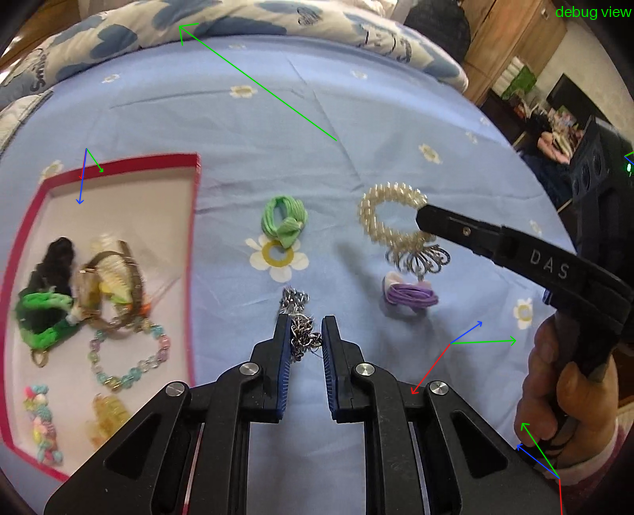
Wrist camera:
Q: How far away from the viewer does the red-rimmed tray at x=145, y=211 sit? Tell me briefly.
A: The depth is 18.6 centimeters.
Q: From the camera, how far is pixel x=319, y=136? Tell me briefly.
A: Depth: 28.9 centimeters.
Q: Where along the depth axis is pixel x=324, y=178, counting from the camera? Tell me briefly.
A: Somewhere near 25.4 centimeters.
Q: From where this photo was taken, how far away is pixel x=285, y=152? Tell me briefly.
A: Around 26.0 centimeters.
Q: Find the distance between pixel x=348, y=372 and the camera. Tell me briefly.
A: Maybe 7.7 centimeters.
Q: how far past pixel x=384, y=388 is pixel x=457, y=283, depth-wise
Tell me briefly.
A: Pixel x=457, y=283 sits 16.4 centimeters further back.
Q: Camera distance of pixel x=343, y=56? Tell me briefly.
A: Pixel x=343, y=56 sits about 53.4 centimeters away.
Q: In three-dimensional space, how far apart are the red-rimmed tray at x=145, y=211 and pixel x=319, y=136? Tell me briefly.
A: Around 22.6 centimeters.
